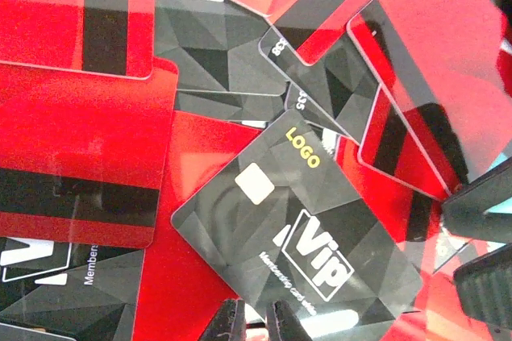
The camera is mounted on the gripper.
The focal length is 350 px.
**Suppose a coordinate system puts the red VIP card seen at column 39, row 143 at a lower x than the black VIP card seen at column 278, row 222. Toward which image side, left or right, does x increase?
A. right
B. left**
A. right

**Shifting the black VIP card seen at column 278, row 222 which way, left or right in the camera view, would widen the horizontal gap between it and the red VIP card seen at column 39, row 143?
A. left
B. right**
B. right

